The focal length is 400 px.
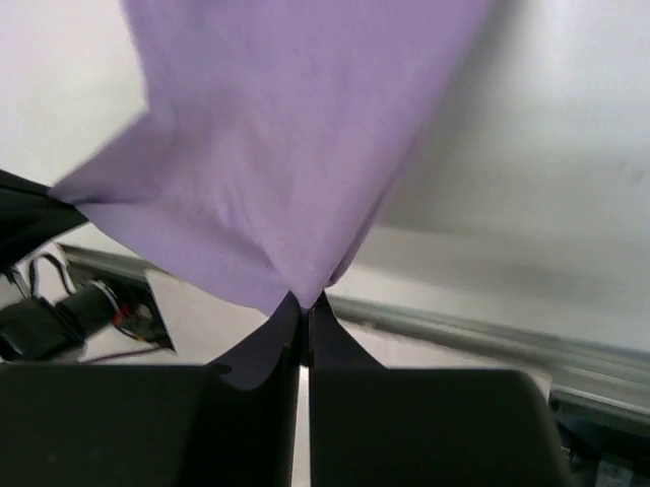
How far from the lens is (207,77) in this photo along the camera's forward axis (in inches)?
10.83

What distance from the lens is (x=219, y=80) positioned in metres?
0.271

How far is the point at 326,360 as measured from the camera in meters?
0.080

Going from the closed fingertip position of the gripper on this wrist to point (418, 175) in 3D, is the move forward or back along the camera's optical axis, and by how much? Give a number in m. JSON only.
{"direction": "forward", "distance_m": 0.092}

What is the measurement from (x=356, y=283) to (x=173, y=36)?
223 millimetres

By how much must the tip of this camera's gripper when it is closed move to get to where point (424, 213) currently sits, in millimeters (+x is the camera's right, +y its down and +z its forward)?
(69, -39, 102)

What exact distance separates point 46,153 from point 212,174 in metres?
0.327

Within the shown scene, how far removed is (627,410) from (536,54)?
0.215 meters

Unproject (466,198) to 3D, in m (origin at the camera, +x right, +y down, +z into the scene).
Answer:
(0.083, -0.030, 0.233)

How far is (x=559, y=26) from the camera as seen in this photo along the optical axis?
6.93 inches

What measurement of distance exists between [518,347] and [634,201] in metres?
0.113

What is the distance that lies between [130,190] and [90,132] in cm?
19.4

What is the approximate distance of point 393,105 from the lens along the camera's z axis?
8.61 inches

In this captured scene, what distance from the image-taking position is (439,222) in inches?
9.76

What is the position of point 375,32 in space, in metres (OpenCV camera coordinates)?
(0.026, -0.115, 0.209)

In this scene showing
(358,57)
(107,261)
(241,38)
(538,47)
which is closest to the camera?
(538,47)

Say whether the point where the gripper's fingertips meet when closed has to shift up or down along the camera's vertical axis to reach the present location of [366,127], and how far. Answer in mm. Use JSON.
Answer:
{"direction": "up", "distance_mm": 87}

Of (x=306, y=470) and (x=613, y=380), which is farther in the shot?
(x=613, y=380)

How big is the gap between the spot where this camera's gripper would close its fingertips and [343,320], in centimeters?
18.9

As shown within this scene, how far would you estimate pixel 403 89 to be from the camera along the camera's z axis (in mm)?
214

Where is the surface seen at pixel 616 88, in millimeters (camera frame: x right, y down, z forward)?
(130, -72, 175)

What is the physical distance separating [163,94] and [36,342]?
30.5 centimetres

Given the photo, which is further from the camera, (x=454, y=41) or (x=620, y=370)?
(x=620, y=370)

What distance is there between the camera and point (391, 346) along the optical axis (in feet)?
1.018

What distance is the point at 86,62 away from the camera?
1.170 ft

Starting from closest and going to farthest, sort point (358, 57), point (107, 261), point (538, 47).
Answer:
point (538, 47) → point (358, 57) → point (107, 261)

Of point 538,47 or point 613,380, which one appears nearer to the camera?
point 538,47
